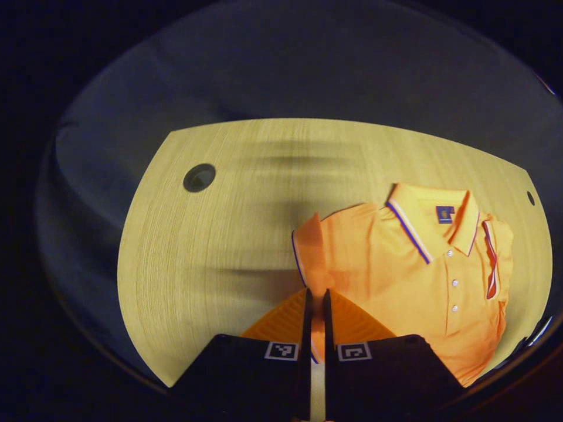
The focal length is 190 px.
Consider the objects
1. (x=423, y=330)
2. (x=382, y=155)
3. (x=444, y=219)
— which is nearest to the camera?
(x=423, y=330)

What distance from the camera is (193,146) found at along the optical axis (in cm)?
30.6

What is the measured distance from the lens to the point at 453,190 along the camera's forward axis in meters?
0.21

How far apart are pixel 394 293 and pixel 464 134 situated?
42.9 centimetres

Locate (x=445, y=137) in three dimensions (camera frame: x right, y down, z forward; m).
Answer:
(0.360, -0.200, 0.272)

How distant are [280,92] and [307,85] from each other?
47mm

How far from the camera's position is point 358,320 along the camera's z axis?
8.7cm

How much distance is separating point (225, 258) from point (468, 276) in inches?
13.11

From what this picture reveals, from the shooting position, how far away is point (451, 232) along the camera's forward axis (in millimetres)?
182

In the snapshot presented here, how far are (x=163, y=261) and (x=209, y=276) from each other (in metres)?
0.08

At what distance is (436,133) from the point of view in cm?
27.2

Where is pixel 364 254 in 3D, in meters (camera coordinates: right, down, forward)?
(0.093, 0.057, 0.193)

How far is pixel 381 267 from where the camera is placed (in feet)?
0.60

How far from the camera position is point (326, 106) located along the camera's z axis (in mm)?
280

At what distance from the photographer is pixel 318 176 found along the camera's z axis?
25.4 cm

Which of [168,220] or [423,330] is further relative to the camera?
[168,220]

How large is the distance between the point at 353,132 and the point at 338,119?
0.05 m

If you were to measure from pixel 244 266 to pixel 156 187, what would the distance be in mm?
221

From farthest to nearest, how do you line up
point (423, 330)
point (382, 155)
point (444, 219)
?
point (382, 155)
point (444, 219)
point (423, 330)

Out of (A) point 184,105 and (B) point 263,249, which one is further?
(A) point 184,105

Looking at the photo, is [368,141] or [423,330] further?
[368,141]

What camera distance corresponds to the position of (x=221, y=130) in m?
0.32

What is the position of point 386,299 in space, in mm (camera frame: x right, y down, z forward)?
(112, 114, 162)
